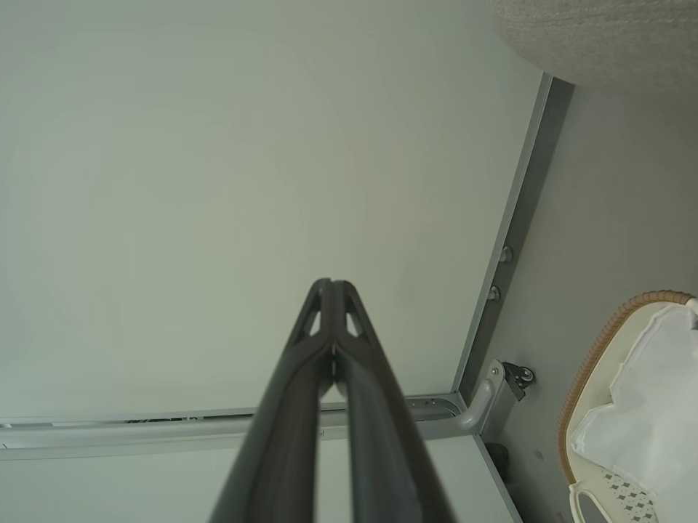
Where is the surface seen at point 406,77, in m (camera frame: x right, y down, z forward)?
(0.091, -0.291, 0.566)

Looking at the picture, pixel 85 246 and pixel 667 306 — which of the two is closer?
pixel 667 306

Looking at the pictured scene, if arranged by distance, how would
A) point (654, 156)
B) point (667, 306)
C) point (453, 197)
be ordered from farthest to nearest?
point (453, 197)
point (654, 156)
point (667, 306)

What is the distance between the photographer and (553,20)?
0.234 m

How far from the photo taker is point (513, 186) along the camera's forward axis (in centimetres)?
68.9

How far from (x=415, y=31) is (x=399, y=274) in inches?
16.91

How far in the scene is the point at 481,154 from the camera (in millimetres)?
647

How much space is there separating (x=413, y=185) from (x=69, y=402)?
0.910 m

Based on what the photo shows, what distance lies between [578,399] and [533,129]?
443mm

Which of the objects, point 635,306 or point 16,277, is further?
point 16,277

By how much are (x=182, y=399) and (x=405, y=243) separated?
63.8 centimetres

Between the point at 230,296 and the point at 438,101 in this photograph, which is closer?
the point at 438,101

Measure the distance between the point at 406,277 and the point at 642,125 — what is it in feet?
1.447

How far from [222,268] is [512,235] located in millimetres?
626

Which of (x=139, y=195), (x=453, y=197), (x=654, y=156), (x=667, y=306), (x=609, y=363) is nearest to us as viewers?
(x=667, y=306)

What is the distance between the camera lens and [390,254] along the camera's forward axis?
0.723m

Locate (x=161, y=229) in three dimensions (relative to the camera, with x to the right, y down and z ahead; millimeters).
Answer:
(-338, -57, 614)

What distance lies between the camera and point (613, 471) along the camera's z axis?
1.496ft

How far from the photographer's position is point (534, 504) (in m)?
0.751

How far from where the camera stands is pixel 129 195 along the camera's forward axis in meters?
0.575

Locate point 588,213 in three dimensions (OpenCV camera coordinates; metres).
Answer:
(0.396, -0.079, 0.613)

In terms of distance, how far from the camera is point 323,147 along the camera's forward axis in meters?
0.598

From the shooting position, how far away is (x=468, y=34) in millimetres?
549
